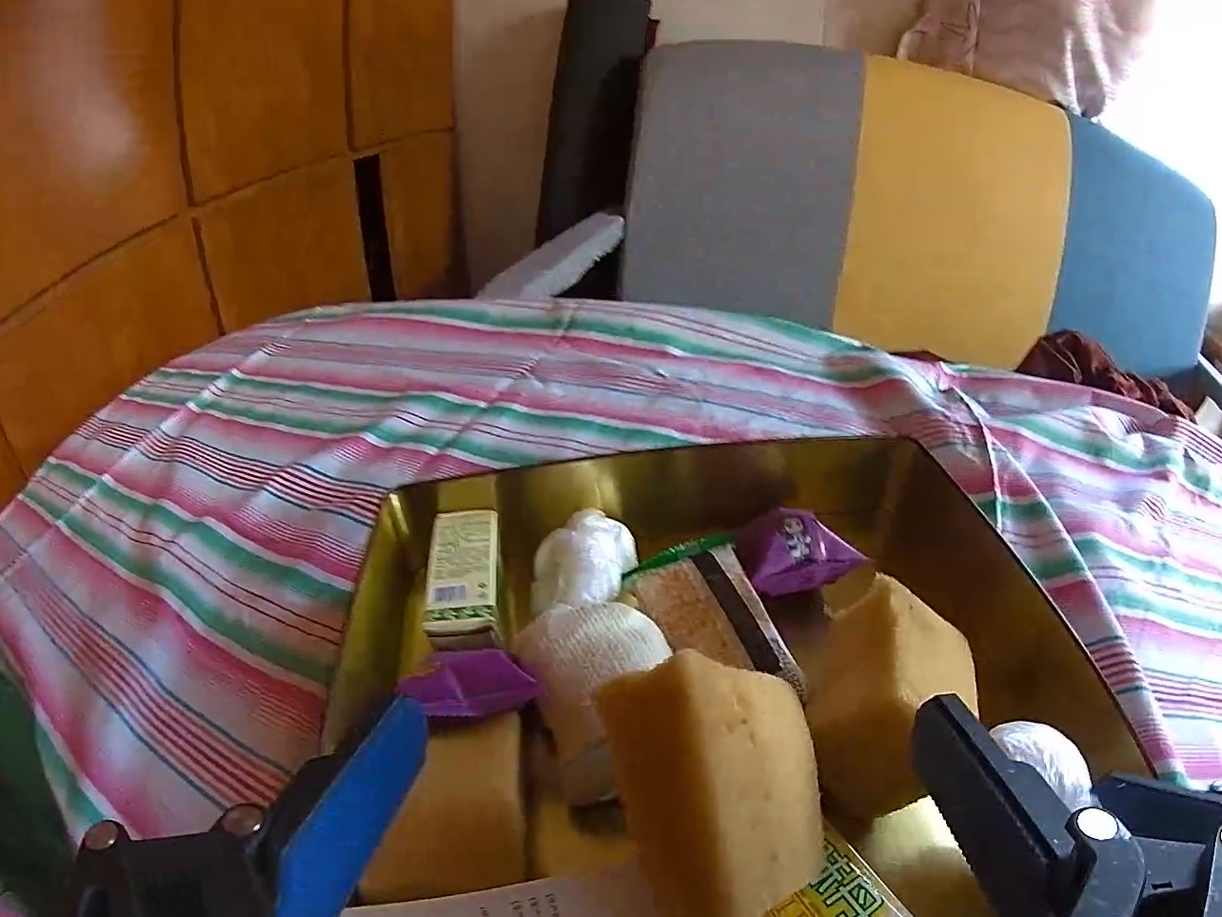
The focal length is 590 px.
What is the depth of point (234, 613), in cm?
25.1
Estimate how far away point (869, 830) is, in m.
0.19
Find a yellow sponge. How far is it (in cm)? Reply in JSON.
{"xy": [711, 747], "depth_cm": 12.2}
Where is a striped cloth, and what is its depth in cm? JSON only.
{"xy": [167, 580], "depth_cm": 25.0}
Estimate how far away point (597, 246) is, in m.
0.82
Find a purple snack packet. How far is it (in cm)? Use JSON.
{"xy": [785, 549], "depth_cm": 25.4}
